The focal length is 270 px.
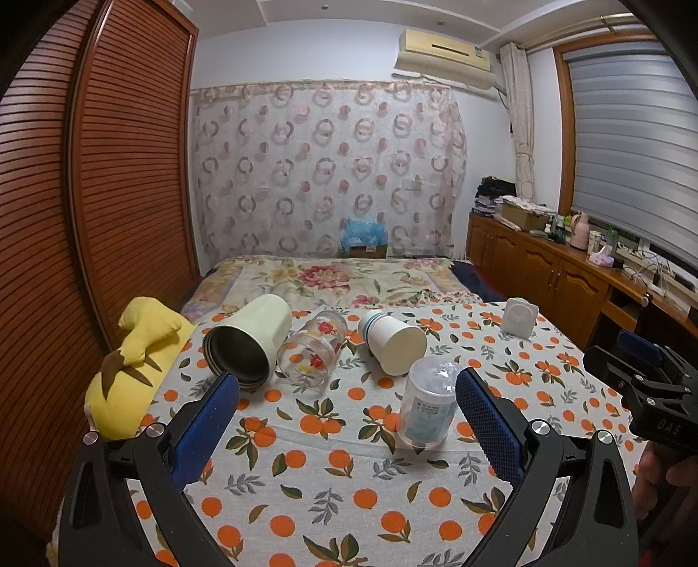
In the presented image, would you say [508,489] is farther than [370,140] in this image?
No

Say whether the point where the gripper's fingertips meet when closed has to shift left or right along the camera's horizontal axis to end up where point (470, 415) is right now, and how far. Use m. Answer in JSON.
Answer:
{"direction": "right", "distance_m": 0.050}

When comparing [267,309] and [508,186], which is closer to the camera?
[267,309]

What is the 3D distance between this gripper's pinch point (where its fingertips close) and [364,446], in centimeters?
16.2

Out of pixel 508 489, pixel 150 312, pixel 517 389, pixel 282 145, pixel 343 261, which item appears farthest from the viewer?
pixel 282 145

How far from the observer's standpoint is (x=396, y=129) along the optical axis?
1887mm

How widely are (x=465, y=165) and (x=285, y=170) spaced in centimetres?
157.2

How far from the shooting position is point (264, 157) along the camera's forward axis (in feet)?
6.225

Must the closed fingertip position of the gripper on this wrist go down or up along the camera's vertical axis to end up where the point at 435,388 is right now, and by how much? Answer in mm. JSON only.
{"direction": "down", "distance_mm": 45}

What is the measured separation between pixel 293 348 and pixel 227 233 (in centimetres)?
208.7

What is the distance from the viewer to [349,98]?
1750 millimetres

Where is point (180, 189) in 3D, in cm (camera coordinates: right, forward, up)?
(-81.7, 104.9, 51.7)

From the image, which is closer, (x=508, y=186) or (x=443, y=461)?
(x=443, y=461)

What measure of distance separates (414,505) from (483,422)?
169 millimetres

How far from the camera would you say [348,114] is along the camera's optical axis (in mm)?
1812

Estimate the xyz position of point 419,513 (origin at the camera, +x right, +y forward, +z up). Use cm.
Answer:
(6.1, 16.9, -18.9)

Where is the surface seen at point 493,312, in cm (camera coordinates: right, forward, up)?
(29.5, 49.0, -3.4)

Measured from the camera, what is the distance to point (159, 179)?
84.4cm

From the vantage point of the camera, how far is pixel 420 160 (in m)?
2.002

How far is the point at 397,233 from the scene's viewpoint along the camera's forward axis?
2261 millimetres

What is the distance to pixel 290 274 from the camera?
1.378 metres

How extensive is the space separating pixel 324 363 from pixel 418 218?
7.049ft

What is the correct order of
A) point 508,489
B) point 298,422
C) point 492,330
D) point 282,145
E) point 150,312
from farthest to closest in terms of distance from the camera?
point 282,145 > point 150,312 > point 492,330 > point 298,422 > point 508,489

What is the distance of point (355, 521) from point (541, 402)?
0.277m

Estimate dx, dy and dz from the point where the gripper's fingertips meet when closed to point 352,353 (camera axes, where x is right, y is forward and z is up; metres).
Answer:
(0.006, 0.252, -0.048)

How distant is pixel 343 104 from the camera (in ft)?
5.806

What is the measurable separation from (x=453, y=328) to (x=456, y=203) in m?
2.159
